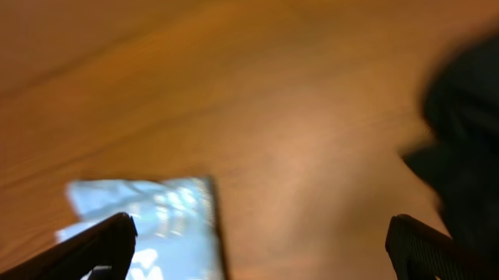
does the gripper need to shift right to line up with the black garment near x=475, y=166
Yes
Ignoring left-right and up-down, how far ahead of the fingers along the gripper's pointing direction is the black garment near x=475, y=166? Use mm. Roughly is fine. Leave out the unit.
163
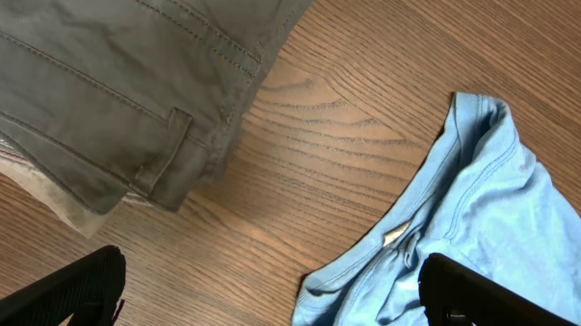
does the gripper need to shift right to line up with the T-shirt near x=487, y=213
Yes
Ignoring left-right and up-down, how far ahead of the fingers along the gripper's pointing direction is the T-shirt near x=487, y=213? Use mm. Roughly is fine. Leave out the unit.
138
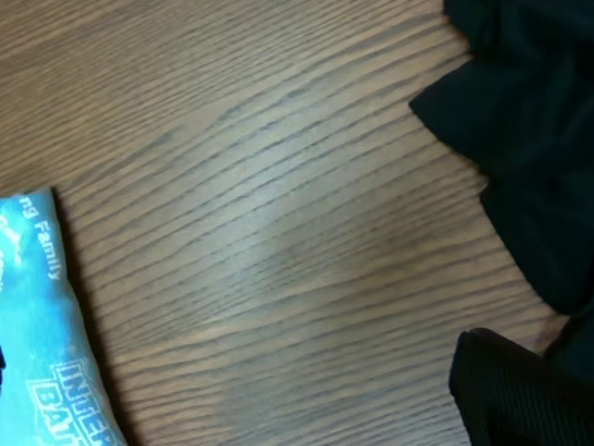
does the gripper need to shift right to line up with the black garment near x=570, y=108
Yes
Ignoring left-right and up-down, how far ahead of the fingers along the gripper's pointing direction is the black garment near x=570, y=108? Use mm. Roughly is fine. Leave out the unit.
165
